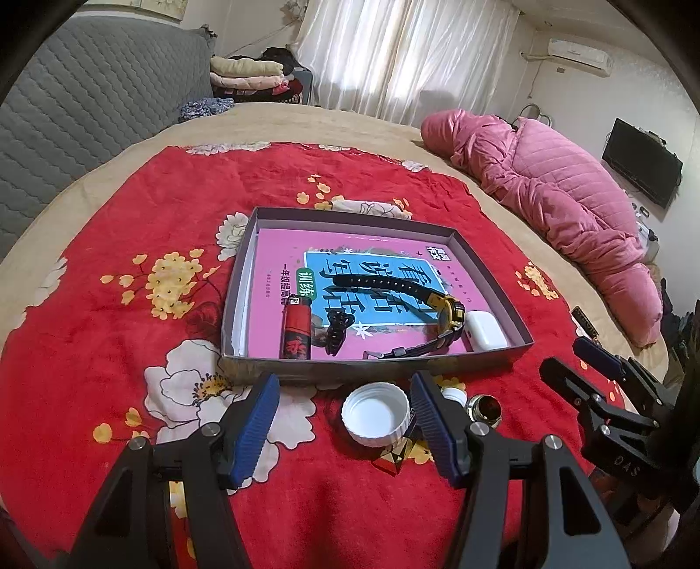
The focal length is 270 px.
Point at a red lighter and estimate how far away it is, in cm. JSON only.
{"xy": [297, 309], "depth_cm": 23.4}
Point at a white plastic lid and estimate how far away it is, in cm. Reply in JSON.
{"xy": [375, 413], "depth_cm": 18.3}
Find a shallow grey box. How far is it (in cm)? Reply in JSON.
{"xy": [241, 368], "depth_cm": 17.6}
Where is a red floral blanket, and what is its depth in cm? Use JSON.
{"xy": [137, 267], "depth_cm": 22.5}
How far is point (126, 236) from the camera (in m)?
0.254
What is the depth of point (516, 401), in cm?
22.9
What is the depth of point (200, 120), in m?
0.801
